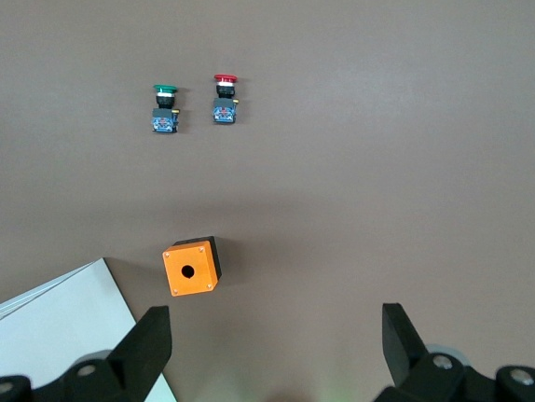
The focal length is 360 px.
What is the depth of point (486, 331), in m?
0.663
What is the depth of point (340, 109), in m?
0.619
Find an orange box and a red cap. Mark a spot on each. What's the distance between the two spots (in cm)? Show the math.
Orange box: pixel (191, 261), depth ≈ 59.1 cm
Red cap: pixel (222, 77), depth ≈ 58.8 cm
Offset across the image ≈ 30.5 cm
Depth offset = 59.1 − 58.8 = 0.3 cm
Distance = √(offset across the image² + depth offset²) = √(30.5² + 0.3²) = 30.5 cm
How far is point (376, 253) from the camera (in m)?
0.649
